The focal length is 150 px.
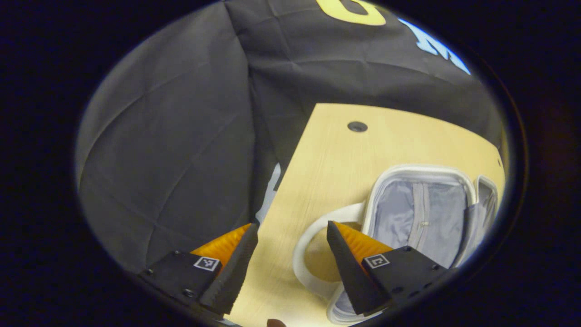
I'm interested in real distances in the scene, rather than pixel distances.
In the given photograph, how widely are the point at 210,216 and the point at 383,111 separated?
95.5 cm

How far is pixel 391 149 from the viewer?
1.084 ft

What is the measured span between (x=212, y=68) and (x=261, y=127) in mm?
578

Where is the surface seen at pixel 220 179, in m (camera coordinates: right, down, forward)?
(-0.345, 0.072, 0.661)

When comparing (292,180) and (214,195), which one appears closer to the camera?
(292,180)

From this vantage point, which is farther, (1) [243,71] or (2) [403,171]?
(1) [243,71]

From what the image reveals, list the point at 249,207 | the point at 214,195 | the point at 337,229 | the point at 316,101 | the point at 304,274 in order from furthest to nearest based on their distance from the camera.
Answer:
the point at 249,207, the point at 316,101, the point at 214,195, the point at 304,274, the point at 337,229

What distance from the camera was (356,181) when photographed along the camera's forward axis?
294 mm

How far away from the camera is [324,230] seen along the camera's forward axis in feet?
0.762

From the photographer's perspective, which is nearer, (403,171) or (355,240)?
(355,240)

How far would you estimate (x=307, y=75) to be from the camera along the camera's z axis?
64.7 centimetres

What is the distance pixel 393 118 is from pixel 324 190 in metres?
0.432

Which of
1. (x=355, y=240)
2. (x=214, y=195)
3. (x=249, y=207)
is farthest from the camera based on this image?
(x=249, y=207)

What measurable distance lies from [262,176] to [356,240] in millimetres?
971

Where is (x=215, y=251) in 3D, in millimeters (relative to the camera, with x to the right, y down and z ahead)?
(-56, 73, 81)

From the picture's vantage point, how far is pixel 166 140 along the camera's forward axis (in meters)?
0.380

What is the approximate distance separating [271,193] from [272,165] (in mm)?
265

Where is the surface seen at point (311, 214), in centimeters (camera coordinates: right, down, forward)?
(4.3, 10.7, 26.8)

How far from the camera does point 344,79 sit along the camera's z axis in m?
0.586

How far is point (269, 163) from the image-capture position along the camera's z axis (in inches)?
45.05

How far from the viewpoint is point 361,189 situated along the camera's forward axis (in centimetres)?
27.9

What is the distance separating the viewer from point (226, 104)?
620 millimetres

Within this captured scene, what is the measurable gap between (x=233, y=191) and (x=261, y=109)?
2.102ft
